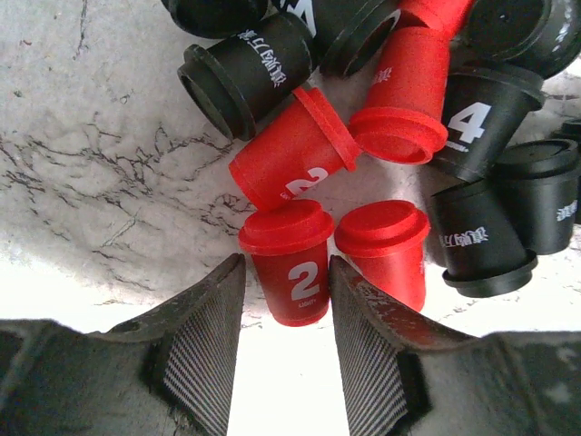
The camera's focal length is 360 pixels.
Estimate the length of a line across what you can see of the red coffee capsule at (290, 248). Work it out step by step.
Physical size ≈ 4.5 cm
Edges: (279, 208), (313, 322)
Apparent size = √((313 - 279)² + (322 - 208)²) = 119 px
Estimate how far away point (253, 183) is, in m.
0.126
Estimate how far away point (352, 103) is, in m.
0.149
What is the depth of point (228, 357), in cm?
11.7
